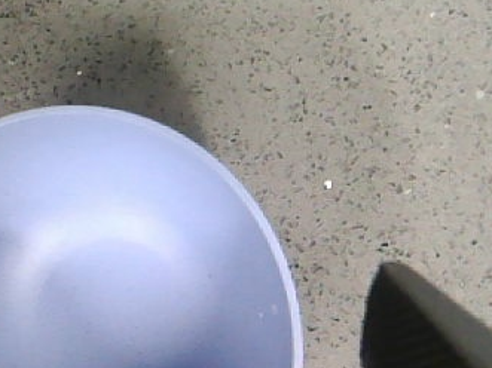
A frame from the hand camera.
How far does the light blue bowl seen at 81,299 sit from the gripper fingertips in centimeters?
18.6 cm

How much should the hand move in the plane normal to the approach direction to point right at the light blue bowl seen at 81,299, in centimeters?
left 3.7 cm; down 10.0 cm

